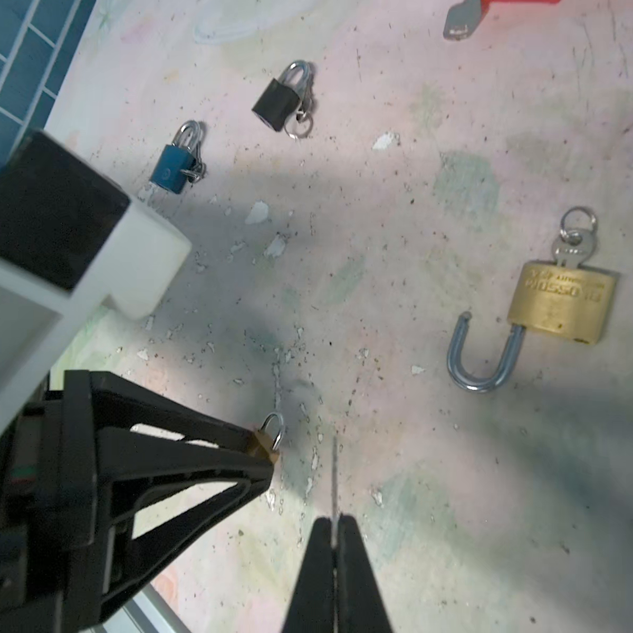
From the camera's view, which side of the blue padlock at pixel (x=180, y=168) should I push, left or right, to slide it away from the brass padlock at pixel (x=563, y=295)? right
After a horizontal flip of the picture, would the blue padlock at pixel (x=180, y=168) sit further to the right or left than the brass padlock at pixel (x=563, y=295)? right
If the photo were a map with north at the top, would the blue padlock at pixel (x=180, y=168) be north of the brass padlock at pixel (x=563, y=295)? yes
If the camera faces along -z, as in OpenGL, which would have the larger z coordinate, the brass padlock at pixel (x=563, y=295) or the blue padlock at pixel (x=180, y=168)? the brass padlock
